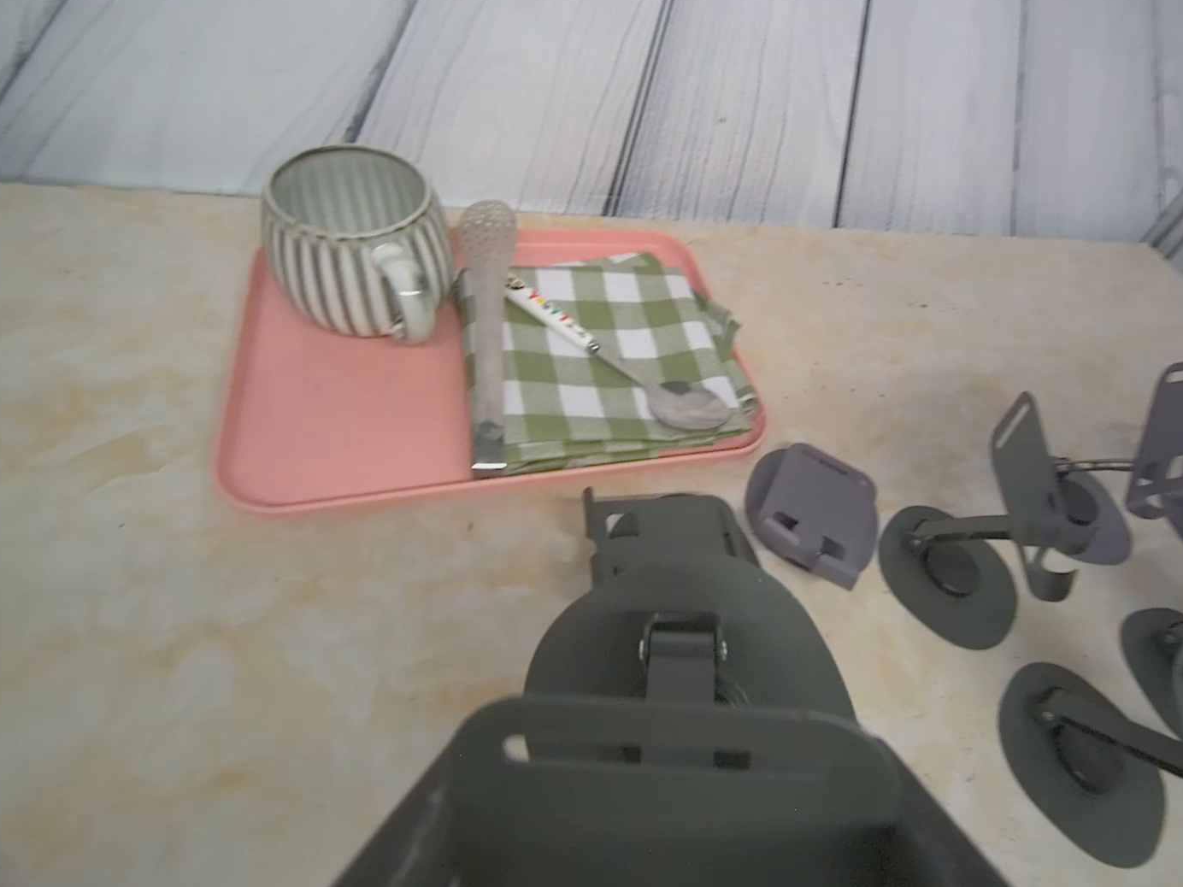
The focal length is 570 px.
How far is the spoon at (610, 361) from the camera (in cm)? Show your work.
Real span ≈ 13.7 cm
Endpoints: (533, 316), (719, 426)
Span in pixels = sqrt((719 - 533)^2 + (426 - 316)^2) = 216 px
Distance = focal length * real span / span in pixels = 570 * 13.7 / 216 = 36.2 cm
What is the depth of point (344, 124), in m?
0.42
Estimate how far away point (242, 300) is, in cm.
35.5
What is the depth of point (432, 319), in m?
0.32
